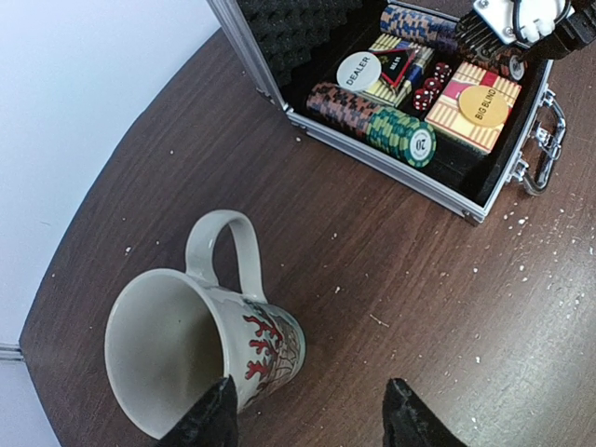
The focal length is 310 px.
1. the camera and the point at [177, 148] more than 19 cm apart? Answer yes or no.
yes
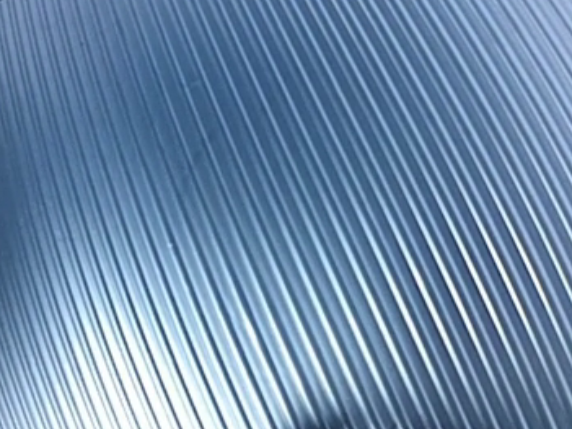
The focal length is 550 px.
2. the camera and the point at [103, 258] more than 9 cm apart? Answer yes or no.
yes
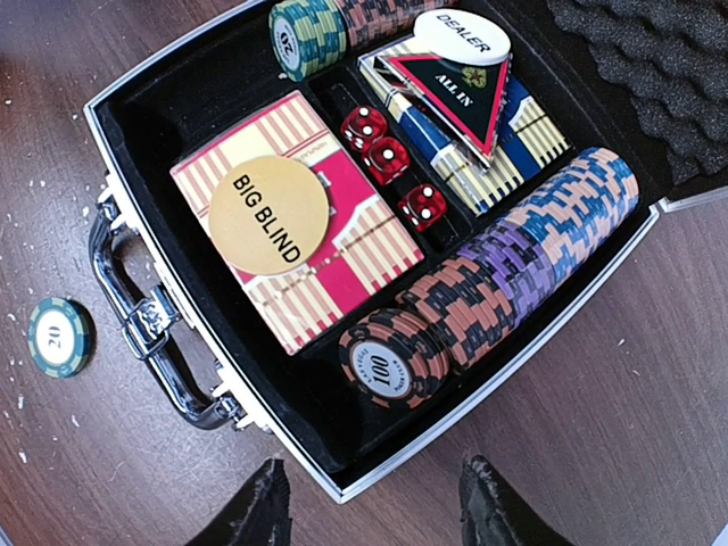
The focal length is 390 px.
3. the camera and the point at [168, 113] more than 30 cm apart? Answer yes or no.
no
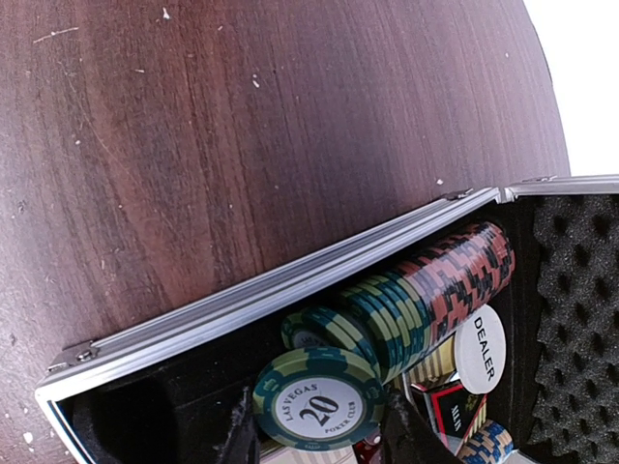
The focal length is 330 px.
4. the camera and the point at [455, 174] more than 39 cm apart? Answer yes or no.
no
